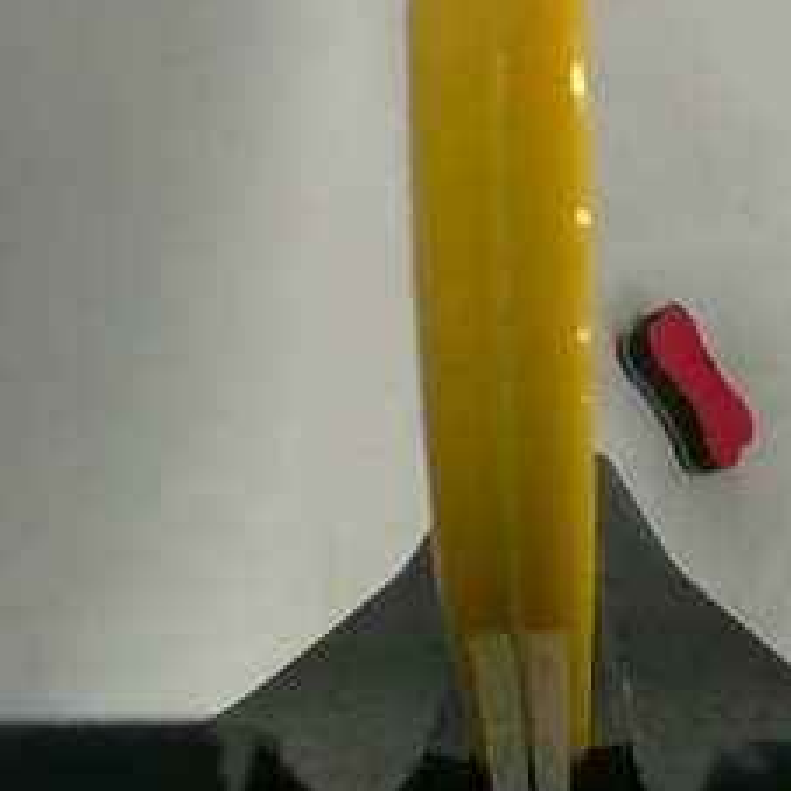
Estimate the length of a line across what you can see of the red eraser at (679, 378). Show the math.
Actual span ~ 7.4 cm
Edge pixels: (644, 321), (732, 464)
Span in pixels = sqrt((732 - 644)**2 + (464 - 321)**2) = 168 px
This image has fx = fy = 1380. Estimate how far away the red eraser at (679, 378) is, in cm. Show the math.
Distance = focal length * actual span / span in pixels = 1380 * 7.4 / 168 = 60.8 cm
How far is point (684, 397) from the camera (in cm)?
59.0
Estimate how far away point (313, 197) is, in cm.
49.2
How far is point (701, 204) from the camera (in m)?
0.684
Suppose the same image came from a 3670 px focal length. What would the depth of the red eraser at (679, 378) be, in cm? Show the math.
Distance = focal length * actual span / span in pixels = 3670 * 7.4 / 168 = 161.7 cm
